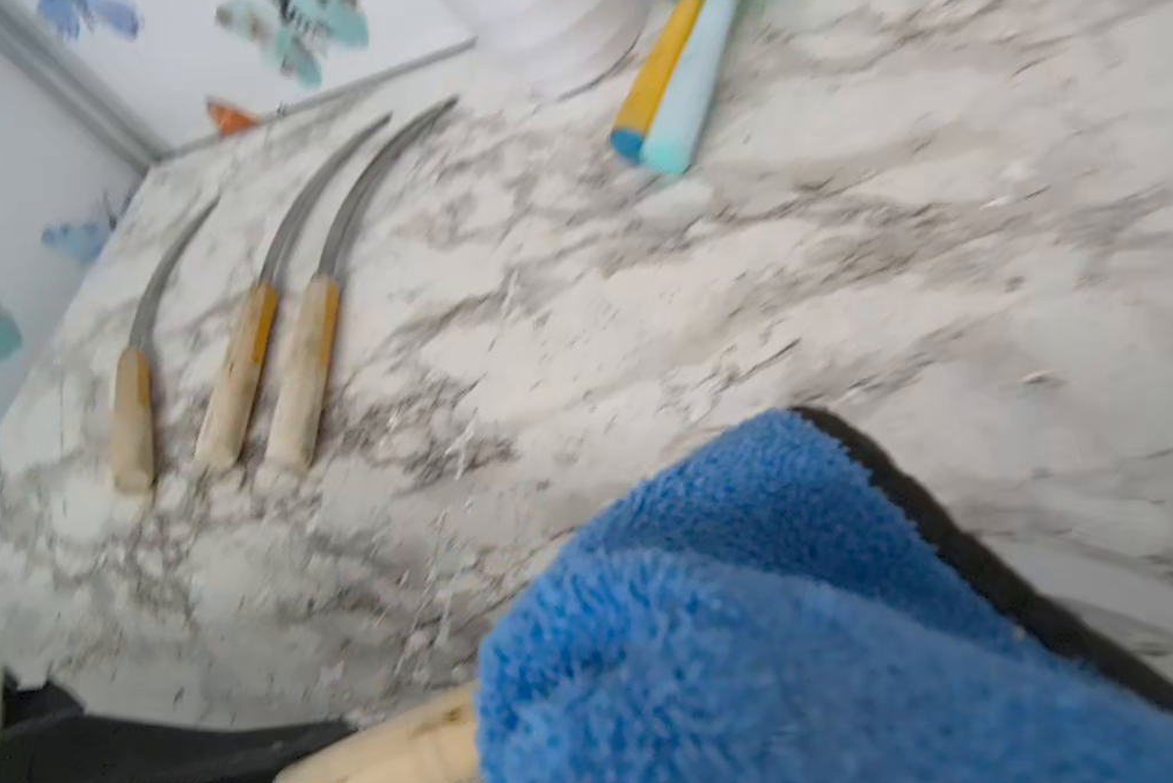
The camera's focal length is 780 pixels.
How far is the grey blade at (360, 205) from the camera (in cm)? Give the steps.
Real size ≈ 13.8 cm
Edge pixels: (318, 264), (431, 107)
Size in the image = √((431 - 318)² + (264 - 107)²) = 193 px
Distance from the camera = focal length · real size / size in the image = 780 · 13.8 / 193 = 55.8 cm
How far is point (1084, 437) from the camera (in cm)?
25.2
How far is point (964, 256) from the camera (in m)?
0.30
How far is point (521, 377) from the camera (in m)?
0.39
